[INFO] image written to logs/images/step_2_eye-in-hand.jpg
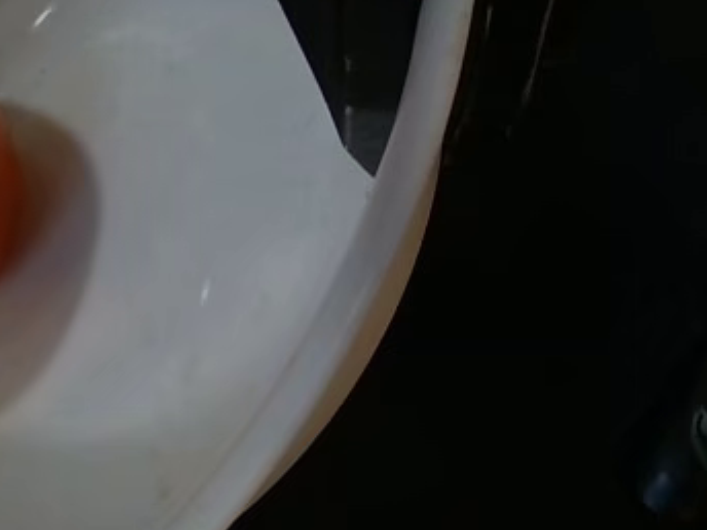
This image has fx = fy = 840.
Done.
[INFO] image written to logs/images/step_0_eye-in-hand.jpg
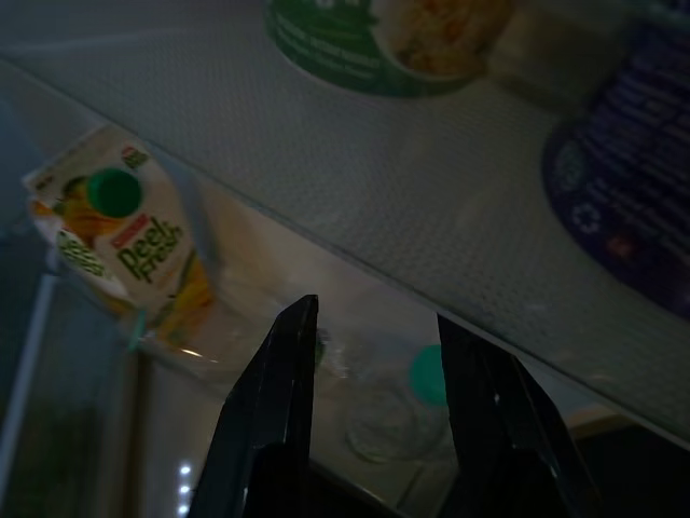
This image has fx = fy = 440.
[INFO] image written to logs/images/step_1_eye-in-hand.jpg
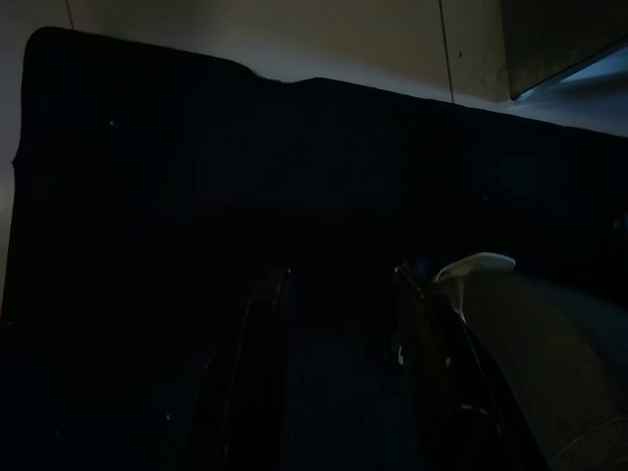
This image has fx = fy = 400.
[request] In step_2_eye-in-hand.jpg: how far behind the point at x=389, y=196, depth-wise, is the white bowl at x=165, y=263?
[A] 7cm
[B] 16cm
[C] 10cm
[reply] A
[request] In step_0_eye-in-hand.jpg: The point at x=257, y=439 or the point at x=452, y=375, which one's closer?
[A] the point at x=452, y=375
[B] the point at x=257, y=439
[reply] B
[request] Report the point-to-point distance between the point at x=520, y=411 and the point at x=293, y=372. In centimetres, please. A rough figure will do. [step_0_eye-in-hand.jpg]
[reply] 4cm
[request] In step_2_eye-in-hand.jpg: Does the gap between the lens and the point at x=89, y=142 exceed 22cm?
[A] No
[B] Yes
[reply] A
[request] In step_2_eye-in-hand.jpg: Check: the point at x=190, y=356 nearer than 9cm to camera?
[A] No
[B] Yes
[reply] A
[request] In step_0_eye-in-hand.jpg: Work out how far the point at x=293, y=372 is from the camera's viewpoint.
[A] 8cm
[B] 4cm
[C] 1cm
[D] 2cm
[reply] A
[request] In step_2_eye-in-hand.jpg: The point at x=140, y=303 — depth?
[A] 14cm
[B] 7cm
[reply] A
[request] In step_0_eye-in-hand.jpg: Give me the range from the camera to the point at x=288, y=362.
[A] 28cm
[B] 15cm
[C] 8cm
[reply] C
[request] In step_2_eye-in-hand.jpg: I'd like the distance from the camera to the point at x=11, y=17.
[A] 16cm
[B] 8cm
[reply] A
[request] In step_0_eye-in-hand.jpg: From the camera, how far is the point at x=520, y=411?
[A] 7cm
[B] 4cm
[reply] A
